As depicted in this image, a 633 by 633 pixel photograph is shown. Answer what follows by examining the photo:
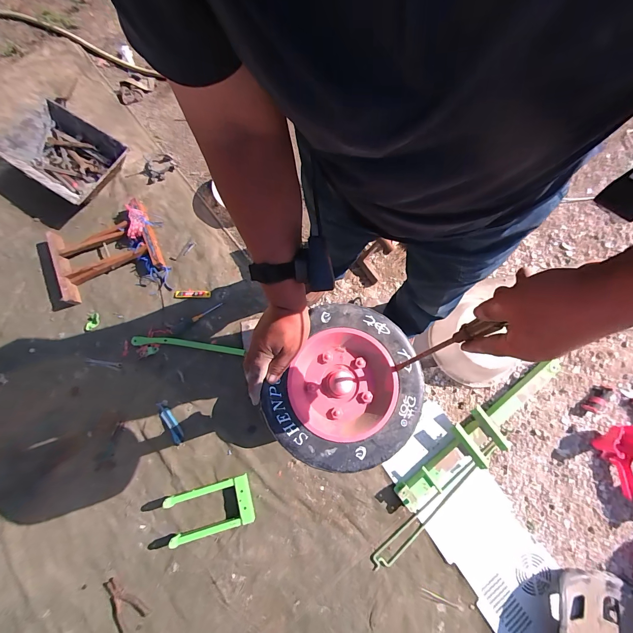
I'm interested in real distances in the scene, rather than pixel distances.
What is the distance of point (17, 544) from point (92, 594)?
29.6cm

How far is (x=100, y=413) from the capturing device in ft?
3.792

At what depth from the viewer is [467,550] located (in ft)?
3.278

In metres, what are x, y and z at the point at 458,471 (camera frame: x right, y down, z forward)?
(0.481, 0.524, 1.047)

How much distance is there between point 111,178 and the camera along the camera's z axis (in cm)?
123.1

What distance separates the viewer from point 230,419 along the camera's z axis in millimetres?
1114

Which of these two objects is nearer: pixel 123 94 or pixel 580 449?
pixel 580 449

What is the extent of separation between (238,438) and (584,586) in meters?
1.168

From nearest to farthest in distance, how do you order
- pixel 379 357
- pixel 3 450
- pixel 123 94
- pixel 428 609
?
pixel 379 357, pixel 428 609, pixel 3 450, pixel 123 94

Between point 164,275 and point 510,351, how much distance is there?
1202 mm

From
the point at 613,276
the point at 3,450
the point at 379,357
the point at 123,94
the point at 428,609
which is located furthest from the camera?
the point at 123,94

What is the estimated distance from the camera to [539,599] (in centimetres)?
95.6

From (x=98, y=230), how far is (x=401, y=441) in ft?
4.514

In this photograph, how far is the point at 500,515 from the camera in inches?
40.78

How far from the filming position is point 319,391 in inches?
18.70

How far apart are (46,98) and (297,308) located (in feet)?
5.097

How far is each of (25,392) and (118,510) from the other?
0.511 meters

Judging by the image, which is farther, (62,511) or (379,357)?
(62,511)

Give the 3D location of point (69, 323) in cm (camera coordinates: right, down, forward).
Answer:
(-93.6, 2.8, 116.9)

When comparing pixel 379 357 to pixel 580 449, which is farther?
pixel 580 449

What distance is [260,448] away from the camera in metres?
1.082

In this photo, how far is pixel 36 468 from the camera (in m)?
1.072

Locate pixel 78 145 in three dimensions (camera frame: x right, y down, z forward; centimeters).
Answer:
(-93.0, -66.8, 120.7)
